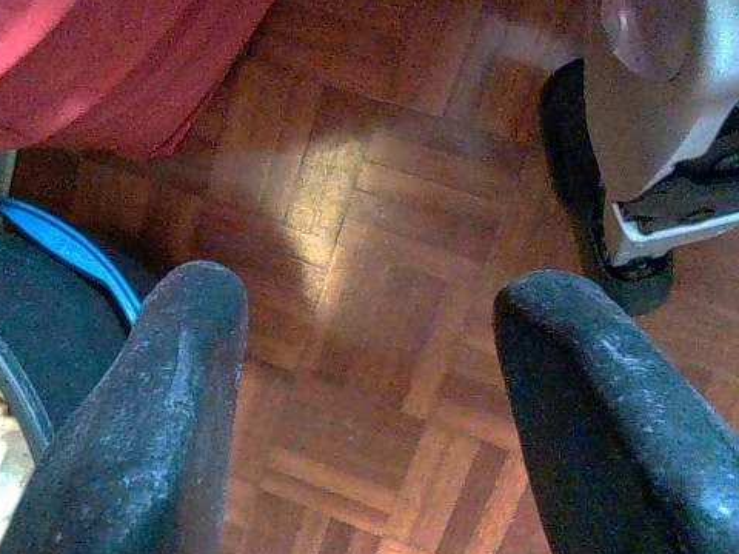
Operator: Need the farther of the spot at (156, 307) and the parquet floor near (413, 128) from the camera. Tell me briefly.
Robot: The parquet floor near (413, 128), it's more distant.
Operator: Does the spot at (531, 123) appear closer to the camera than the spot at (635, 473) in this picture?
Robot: nope
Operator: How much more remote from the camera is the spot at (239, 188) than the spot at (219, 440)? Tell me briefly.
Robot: Close to 47 cm.
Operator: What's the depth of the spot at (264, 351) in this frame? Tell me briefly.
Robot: 58 cm.
